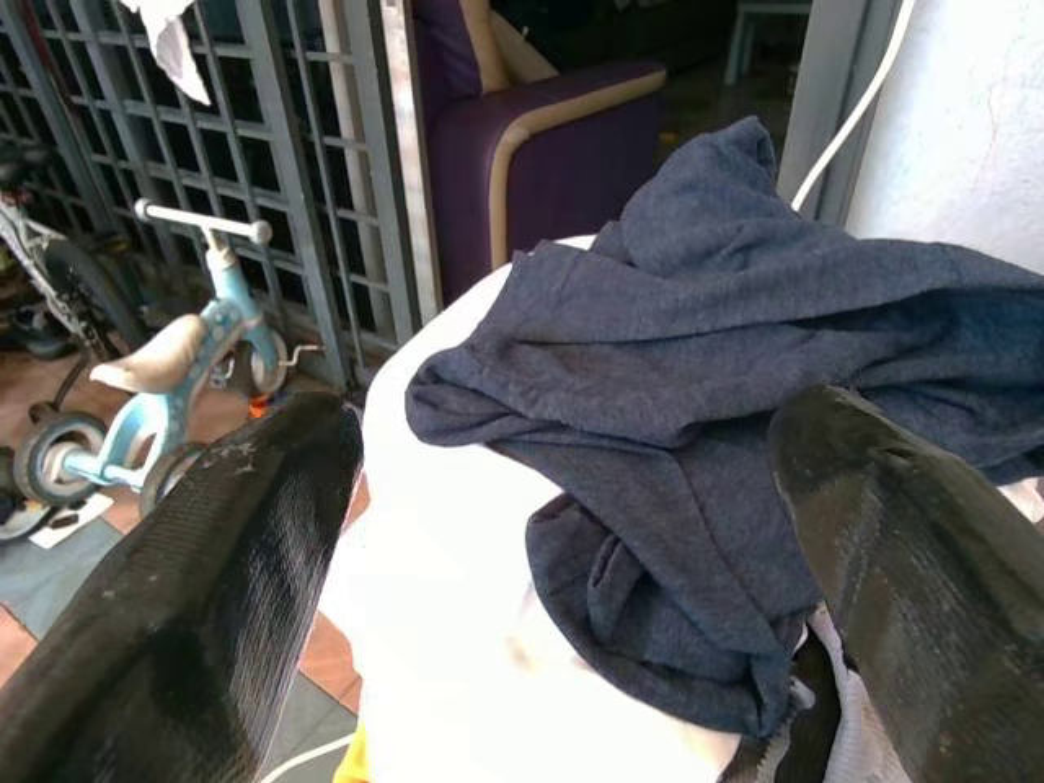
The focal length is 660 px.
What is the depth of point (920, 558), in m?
0.07
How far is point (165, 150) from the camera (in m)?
1.25
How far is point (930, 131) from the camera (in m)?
0.70
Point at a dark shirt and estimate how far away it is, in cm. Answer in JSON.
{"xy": [751, 393], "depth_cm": 20.2}
